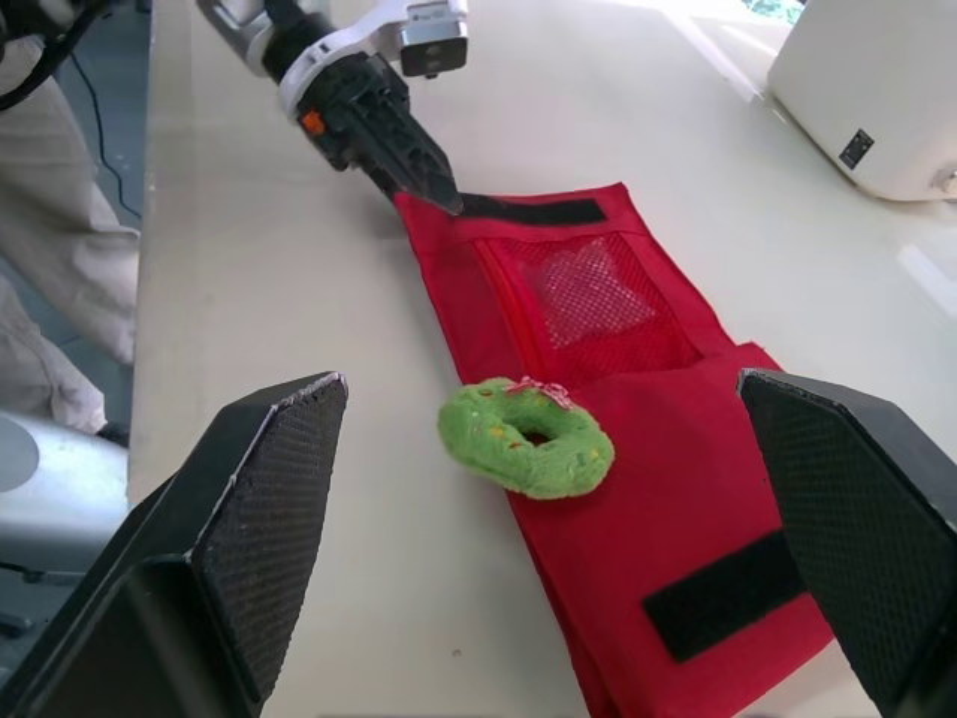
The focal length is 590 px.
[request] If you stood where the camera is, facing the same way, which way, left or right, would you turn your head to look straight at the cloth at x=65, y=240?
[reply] Left
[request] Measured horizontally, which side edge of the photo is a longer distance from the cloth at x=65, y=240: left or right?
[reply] Right
